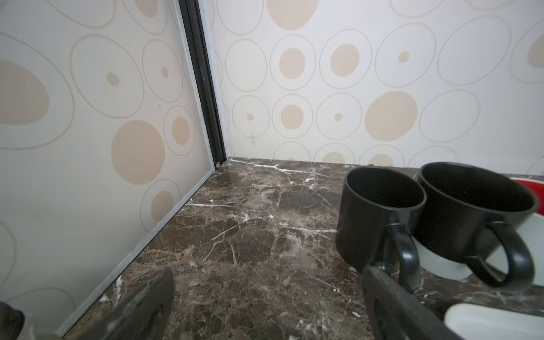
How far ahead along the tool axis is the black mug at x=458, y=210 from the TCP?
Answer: 3.1 in forward.
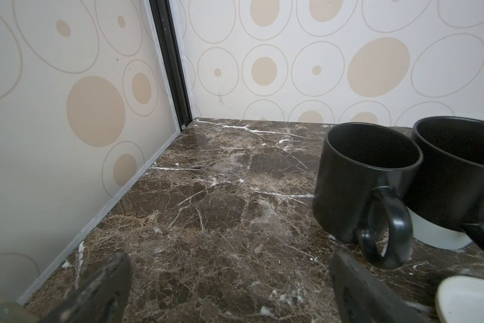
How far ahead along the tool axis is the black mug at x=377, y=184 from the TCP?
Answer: 3.2 in forward.
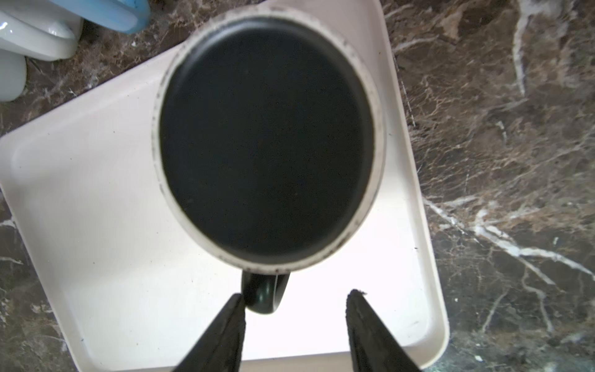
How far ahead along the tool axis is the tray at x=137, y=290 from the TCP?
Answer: 3.4 in forward.
